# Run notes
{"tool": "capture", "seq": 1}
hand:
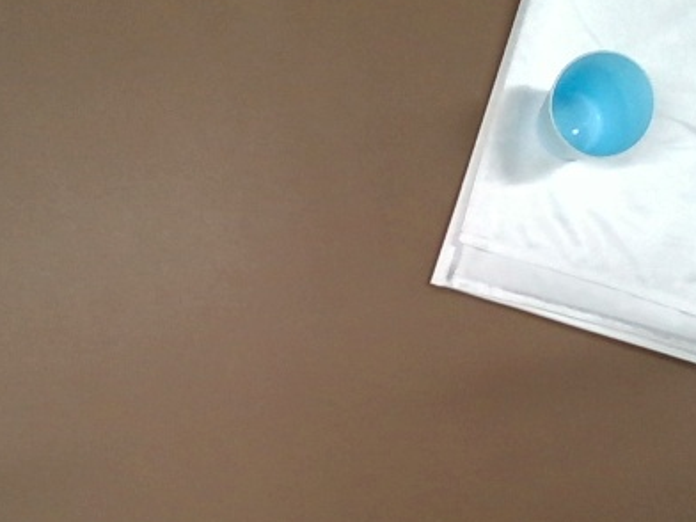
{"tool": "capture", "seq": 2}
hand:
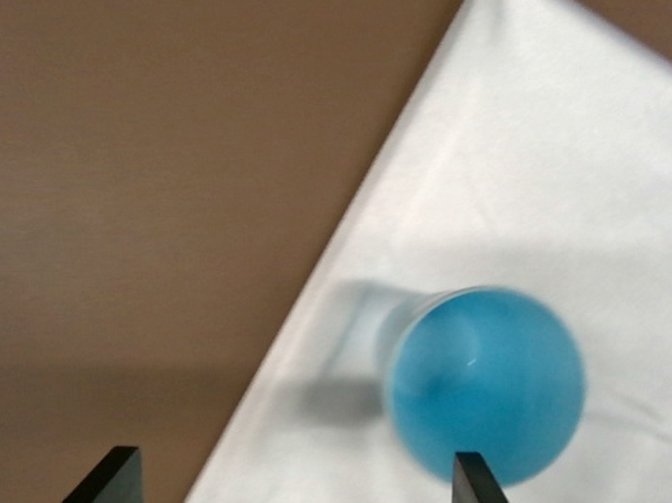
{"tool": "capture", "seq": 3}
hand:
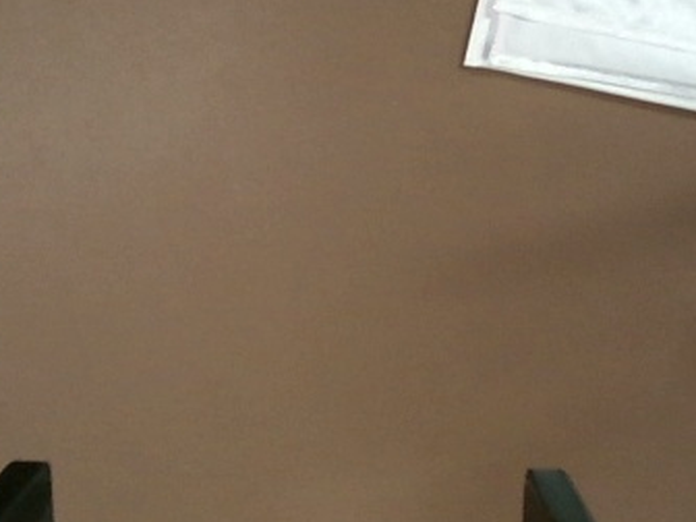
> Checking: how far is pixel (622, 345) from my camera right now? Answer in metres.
0.612m.
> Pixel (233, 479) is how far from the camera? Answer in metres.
0.639m.
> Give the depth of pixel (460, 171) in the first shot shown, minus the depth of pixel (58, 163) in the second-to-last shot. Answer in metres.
0.329m.
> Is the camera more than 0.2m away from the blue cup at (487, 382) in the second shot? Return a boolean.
True
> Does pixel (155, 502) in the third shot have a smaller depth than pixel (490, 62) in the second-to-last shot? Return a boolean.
False
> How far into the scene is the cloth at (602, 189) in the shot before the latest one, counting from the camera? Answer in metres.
0.288m.
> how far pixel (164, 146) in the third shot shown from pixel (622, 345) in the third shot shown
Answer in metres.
0.375m.
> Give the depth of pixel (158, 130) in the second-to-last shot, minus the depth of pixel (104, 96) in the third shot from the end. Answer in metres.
-0.333m.
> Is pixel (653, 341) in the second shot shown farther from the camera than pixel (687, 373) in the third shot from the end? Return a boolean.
False
